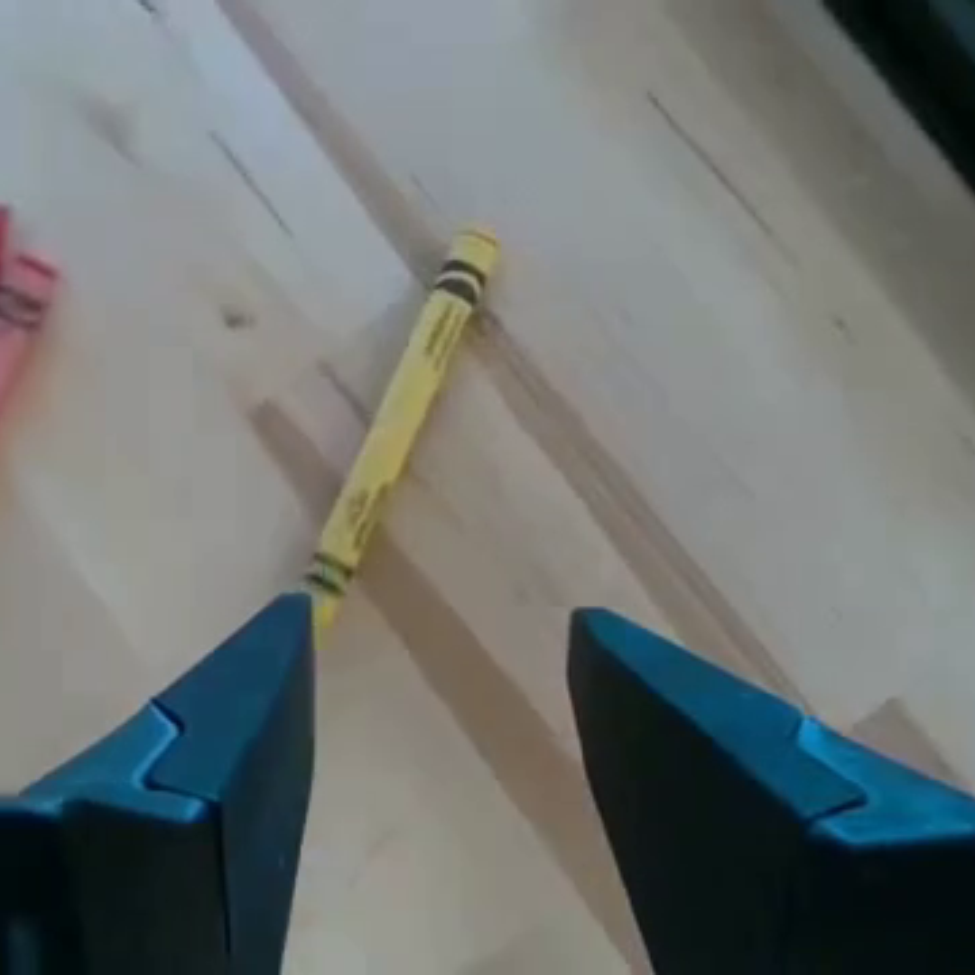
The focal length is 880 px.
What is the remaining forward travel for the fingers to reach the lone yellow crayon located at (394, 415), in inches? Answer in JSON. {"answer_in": 2.7}
